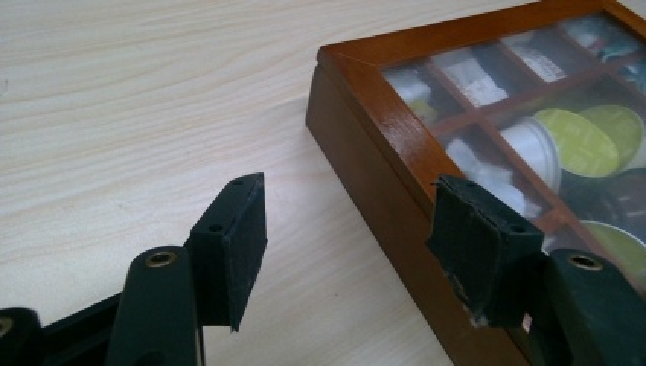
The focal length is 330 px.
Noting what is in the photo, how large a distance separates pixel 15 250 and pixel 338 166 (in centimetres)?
16.4

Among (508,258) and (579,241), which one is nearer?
(508,258)

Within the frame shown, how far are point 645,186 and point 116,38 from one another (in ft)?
1.13

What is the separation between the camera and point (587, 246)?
145 mm

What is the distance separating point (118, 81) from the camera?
0.710 feet

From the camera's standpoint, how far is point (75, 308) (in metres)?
0.14

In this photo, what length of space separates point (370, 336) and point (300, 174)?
9.7 cm

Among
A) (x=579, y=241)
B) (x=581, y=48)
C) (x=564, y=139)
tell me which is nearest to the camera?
(x=579, y=241)

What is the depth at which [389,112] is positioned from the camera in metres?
0.16

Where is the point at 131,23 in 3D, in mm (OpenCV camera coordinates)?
(-144, -120, 248)

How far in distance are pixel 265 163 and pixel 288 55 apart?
0.341 ft

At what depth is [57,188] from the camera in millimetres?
171

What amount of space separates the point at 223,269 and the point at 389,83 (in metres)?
0.15

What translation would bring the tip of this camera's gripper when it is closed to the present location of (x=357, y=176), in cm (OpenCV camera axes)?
(0.9, -1.0, 7.0)

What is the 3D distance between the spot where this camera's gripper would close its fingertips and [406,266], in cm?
7.5

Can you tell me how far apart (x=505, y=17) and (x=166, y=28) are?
0.825ft

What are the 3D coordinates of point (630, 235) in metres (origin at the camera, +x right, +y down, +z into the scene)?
(0.144, 0.025, 0.153)

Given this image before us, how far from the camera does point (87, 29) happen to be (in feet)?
0.78

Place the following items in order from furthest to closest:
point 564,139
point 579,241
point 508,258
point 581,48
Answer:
point 581,48, point 564,139, point 579,241, point 508,258

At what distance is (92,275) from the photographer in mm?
152

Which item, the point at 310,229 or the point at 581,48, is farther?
the point at 581,48

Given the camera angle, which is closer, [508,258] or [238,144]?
[508,258]

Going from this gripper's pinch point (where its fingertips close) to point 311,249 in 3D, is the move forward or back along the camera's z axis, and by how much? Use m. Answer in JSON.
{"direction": "forward", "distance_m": 0.066}

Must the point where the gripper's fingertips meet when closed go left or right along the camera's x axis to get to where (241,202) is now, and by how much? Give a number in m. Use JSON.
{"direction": "left", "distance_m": 0.030}

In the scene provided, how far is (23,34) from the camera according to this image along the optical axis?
0.22 metres

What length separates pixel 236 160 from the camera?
0.656 ft

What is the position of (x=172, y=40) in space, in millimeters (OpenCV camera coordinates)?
(-111, -106, 246)
